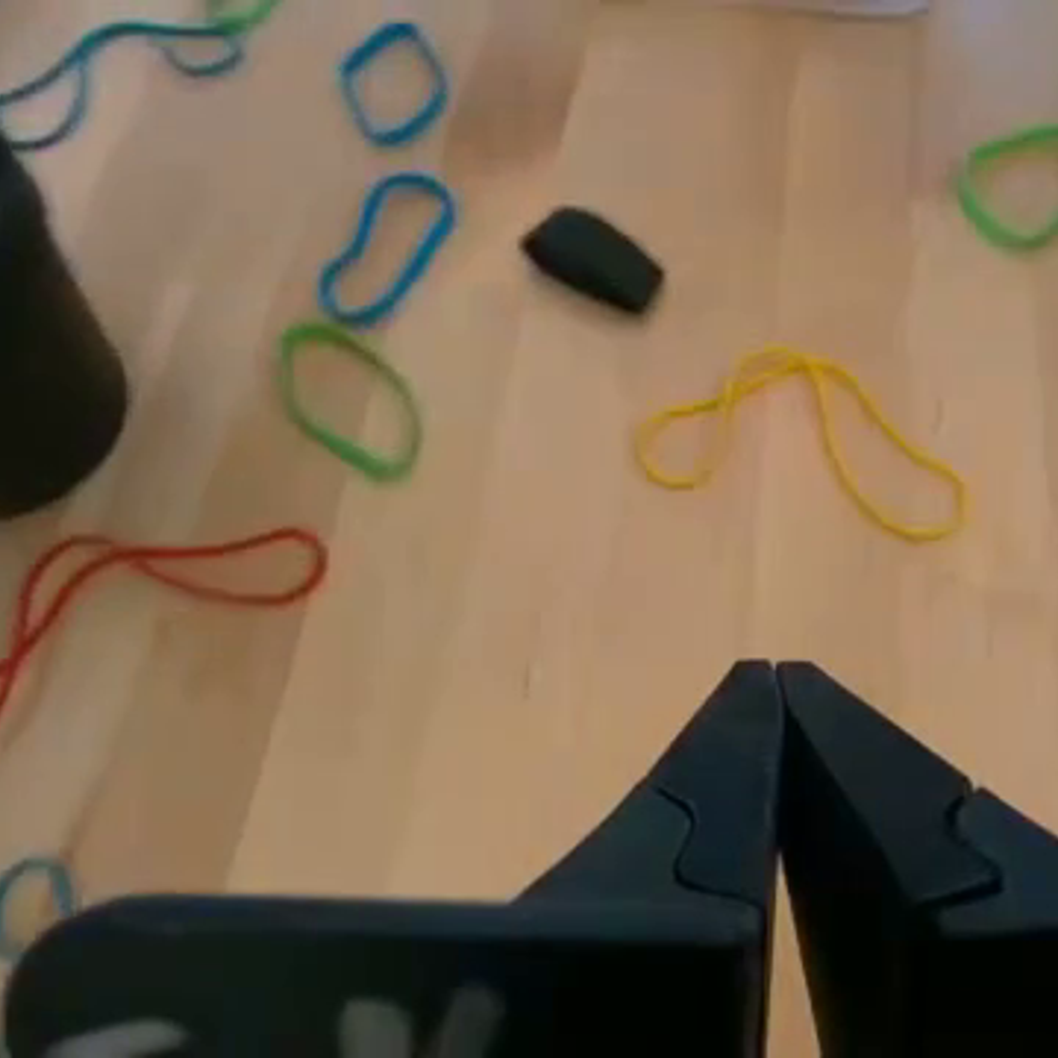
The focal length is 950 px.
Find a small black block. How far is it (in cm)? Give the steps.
Position in the image: (577, 248)
Edges: (541, 224), (654, 299)
Apparent span = sqrt((654 - 541)^2 + (299 - 224)^2) = 136 px
Real span: about 5.0 cm
Depth = focal length * real span / apparent span = 950 * 5.0 / 136 = 34.9 cm
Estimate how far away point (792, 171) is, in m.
0.377
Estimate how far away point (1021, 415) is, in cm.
32.5
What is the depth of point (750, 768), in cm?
7.7
